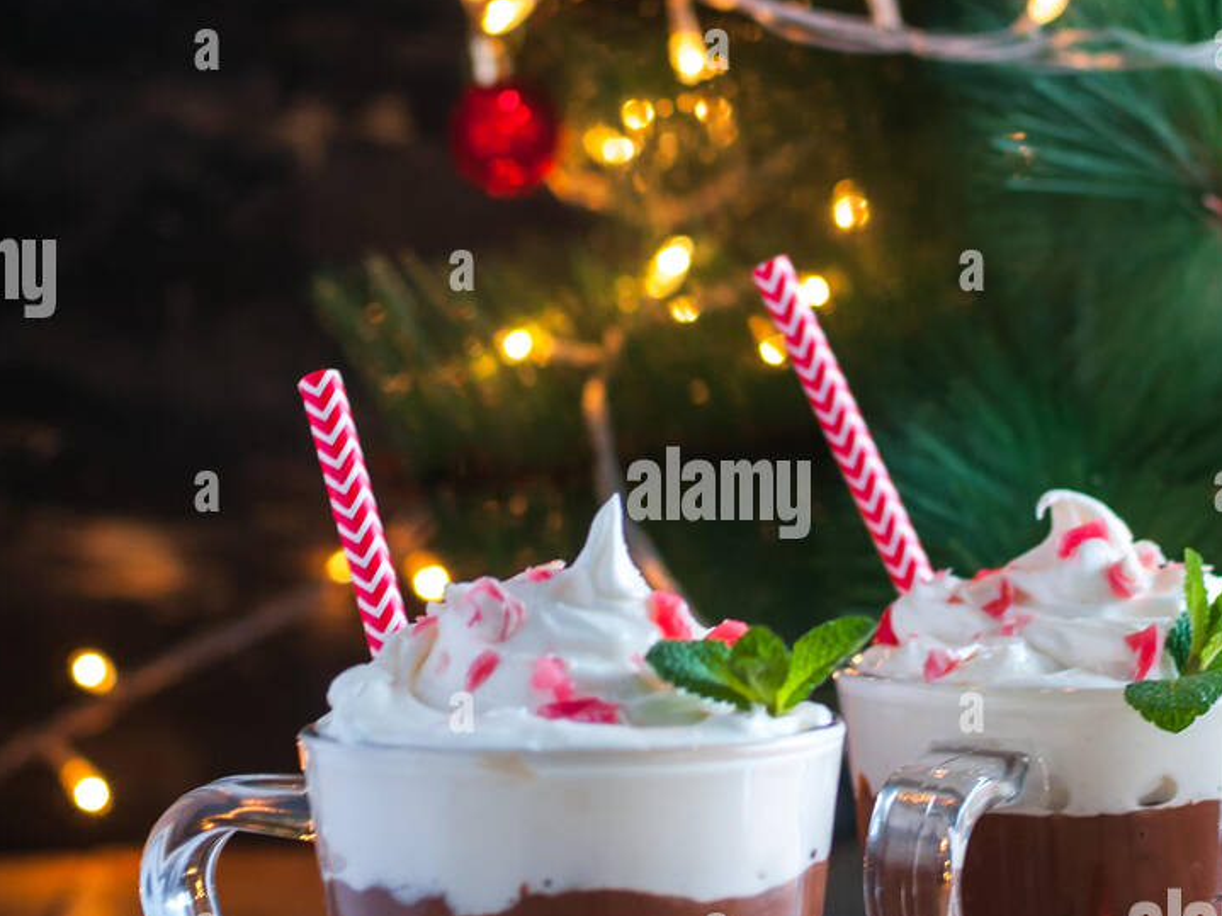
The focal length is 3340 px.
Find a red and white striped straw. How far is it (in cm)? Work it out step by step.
Position in the image: (842, 425)
Edges: (769, 262), (911, 580)
Apparent size = sqrt((911 - 769)^2 + (580 - 262)^2) = 348 px
Real size ≈ 6.6 cm
Distance from the camera = focal length * real size / apparent size = 3340 * 6.6 / 348 = 63.3 cm
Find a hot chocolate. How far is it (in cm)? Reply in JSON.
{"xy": [1097, 869], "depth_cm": 56.3}
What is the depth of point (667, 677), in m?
0.513
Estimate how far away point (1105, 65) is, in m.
0.721
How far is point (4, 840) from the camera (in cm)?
95.8
